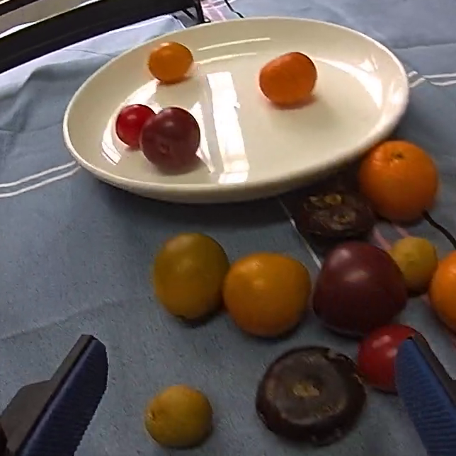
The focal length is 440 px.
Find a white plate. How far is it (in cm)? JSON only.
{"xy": [326, 159], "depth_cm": 22.4}
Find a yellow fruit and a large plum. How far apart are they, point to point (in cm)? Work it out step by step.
Yellow fruit: at (178, 415), depth ≈ 15.5 cm
Large plum: at (359, 288), depth ≈ 17.3 cm
Offset across the image ≈ 8.6 cm
Depth offset = 17.3 − 15.5 = 1.8 cm
Distance = √(offset across the image² + depth offset²) = √(8.6² + 1.8²) = 8.8 cm
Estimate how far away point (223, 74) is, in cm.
36.6
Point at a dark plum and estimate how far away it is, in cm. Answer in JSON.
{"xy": [172, 140], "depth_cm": 25.9}
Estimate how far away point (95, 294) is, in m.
0.222
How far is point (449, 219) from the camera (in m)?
0.233
